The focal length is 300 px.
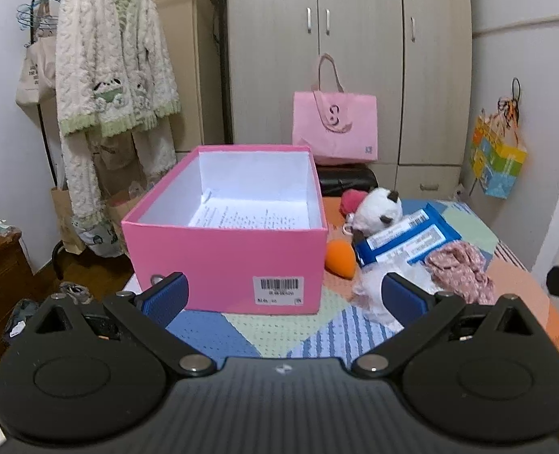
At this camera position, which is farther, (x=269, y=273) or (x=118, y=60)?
(x=118, y=60)

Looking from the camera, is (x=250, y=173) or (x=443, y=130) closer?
(x=250, y=173)

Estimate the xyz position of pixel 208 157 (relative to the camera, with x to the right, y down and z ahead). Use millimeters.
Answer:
(-130, -126, 529)

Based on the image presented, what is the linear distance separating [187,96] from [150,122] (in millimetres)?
244

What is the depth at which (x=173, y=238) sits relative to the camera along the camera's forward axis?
0.276 meters

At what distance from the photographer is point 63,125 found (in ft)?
2.294

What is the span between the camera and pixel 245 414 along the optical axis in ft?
0.149

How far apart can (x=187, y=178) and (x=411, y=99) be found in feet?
3.364

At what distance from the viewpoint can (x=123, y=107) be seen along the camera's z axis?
87.9cm

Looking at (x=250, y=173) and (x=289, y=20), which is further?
(x=289, y=20)

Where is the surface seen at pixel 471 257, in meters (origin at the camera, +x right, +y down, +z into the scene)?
(0.229, 0.040, 0.308)

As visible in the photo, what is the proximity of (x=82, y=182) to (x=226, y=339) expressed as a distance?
2.846 ft

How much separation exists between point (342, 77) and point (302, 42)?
0.208 meters

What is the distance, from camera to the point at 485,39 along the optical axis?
872 millimetres

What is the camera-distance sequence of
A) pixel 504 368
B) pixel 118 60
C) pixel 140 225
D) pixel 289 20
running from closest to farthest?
1. pixel 504 368
2. pixel 140 225
3. pixel 118 60
4. pixel 289 20

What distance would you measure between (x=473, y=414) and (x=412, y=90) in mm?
1291

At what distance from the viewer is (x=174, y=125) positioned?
1.271 meters

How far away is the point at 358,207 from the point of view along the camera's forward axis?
0.449 meters

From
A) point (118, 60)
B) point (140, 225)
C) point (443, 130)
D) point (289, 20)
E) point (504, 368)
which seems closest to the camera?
point (504, 368)

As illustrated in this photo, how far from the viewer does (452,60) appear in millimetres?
984

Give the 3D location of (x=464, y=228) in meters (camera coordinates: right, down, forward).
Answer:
(0.333, 0.008, 0.472)

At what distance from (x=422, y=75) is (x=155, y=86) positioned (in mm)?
1093

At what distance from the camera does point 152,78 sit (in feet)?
3.381
